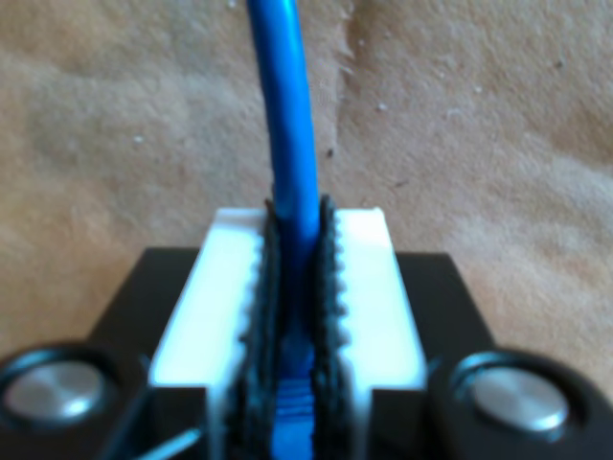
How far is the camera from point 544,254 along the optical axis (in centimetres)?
10.5

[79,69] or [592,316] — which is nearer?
[79,69]

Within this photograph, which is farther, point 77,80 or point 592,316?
point 592,316

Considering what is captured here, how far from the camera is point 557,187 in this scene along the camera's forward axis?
10.1cm

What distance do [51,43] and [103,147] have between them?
0.02 m

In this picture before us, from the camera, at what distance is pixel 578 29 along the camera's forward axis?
92 millimetres

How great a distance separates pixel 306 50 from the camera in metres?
0.09

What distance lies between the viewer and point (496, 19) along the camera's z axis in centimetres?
9.1

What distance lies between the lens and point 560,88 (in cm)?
9.5

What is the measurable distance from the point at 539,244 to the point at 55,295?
0.276ft

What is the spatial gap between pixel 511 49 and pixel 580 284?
1.75 inches

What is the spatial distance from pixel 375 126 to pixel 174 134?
3.2 centimetres

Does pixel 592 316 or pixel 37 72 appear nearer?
pixel 37 72

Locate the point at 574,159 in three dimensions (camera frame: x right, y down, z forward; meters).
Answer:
(0.044, -0.012, 0.100)

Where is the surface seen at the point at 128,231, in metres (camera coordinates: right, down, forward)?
(-0.030, 0.001, 0.097)

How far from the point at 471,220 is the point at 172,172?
0.169 feet

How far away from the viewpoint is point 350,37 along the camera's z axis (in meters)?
0.09

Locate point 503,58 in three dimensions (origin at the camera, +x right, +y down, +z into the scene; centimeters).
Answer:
(3.0, -2.7, 9.3)

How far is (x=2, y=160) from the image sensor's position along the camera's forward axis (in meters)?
0.09

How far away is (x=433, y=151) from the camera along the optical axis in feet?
0.32
